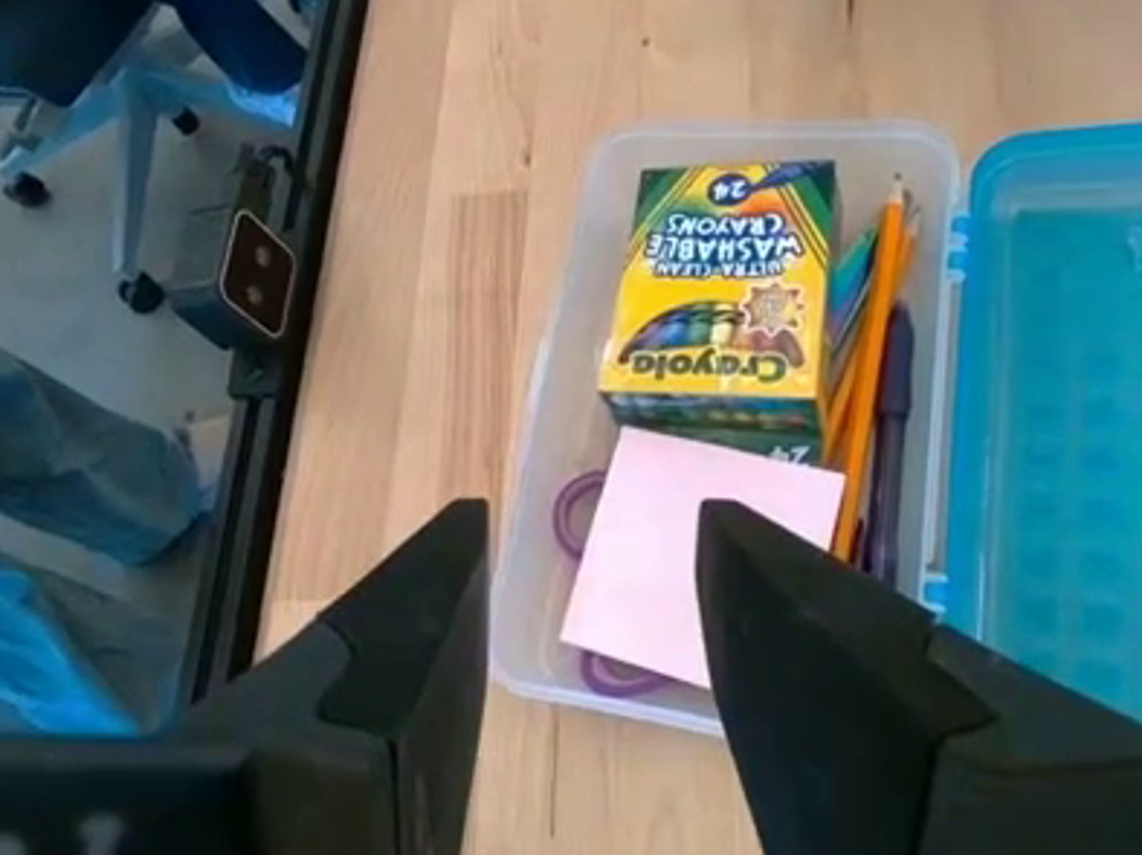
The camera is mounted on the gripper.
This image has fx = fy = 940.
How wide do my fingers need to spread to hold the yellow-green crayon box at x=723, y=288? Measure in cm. I'd say 7.2 cm.
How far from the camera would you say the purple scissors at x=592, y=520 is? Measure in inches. 12.6 in from the camera.
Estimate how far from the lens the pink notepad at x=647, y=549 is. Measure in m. 0.312 m, roughly.
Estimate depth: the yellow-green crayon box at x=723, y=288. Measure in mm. Maybe 319 mm.
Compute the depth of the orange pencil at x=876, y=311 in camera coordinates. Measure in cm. Looks like 32.2 cm.
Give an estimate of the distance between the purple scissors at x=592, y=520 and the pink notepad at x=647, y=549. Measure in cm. It comes to 2.1 cm.
